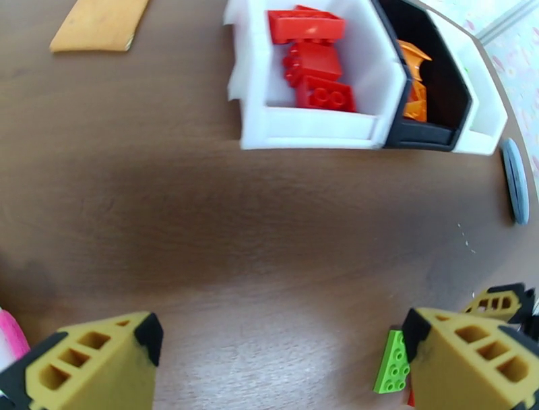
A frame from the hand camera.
Q1. If I nudge the green lego at x=393, y=370 horizontally to decrease its separation from the gripper, does it move right or left?
A1. Left

Q2. If a wipe transition reveals the image starting from the left edge, is the gripper revealed before or after the green lego at x=393, y=370?
A2. Before

Q3. If your eyes travel down the frame, which of the red lego at x=315, y=93 or the green lego at x=393, y=370 is the final one they meet?
A3. The green lego

